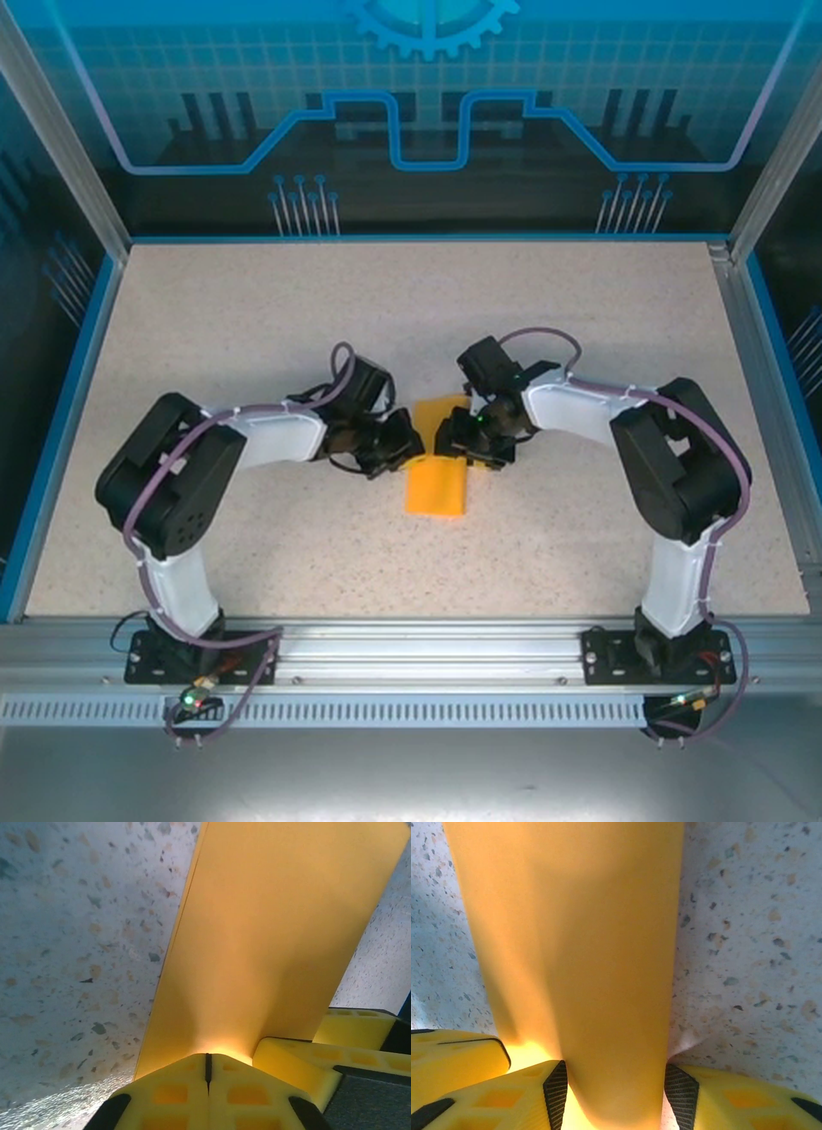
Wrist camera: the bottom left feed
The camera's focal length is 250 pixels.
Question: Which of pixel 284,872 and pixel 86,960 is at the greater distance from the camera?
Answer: pixel 284,872

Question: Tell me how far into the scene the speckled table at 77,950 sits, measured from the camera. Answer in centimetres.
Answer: 6.1 cm

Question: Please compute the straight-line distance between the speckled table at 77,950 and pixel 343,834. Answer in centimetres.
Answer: 10.1 cm

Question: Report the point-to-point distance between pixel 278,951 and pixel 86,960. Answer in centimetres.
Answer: 7.4 cm

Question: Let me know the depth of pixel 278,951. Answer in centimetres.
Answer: 10.4 cm

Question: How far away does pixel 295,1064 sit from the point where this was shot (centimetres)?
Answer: 9.3 cm

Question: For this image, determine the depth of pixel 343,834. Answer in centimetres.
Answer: 9.3 cm

